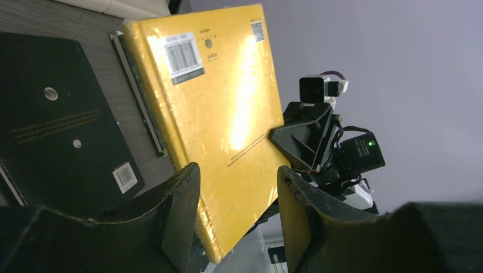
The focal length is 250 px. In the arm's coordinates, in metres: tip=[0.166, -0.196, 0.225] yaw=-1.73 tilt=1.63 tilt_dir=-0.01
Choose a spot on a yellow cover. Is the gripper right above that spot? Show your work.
Yellow cover: at (201, 52)
Spot straight below the gripper: (14, 230)
Offset right in the image ≈ -0.044 m (measured in the arm's xy plane; from this camera angle, the point appears right of the landing spot)
Offset up in the image ≈ 0.089 m
Image right, in the arm's axes = (cos(yaw), sin(yaw)) = (cos(-1.73), sin(-1.73)) = (-0.159, -0.987)
Image up, in the arm's axes = (-sin(yaw), cos(yaw)) = (0.987, -0.159)
Move = offset right · image right + offset up · image up = -0.044 · (-0.159, -0.987) + 0.089 · (0.987, -0.159) = (0.095, 0.029) m
New position = tip + move = (0.166, -0.196) + (0.095, 0.029) = (0.261, -0.167) m
Distance to move = √(0.095² + 0.029²) = 0.099 m
Lined up (within 0.02 m)? 0.099 ≥ 0.02, so no
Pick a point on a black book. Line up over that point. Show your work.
Black book: at (69, 172)
Spot straight below the gripper: (14, 230)
Offset right in the image ≈ 0.008 m
Offset up in the image ≈ 0.069 m
Image right, in the arm's axes = (cos(yaw), sin(yaw)) = (cos(-1.73), sin(-1.73)) = (-0.159, -0.987)
Image up, in the arm's axes = (-sin(yaw), cos(yaw)) = (0.987, -0.159)
Move = offset right · image right + offset up · image up = 0.008 · (-0.159, -0.987) + 0.069 · (0.987, -0.159) = (0.067, -0.019) m
New position = tip + move = (0.166, -0.196) + (0.067, -0.019) = (0.233, -0.215) m
Distance to move = √(0.067² + (-0.019)²) = 0.070 m
Lined up already (within 0.02 m)? 0.070 ≥ 0.02, so no
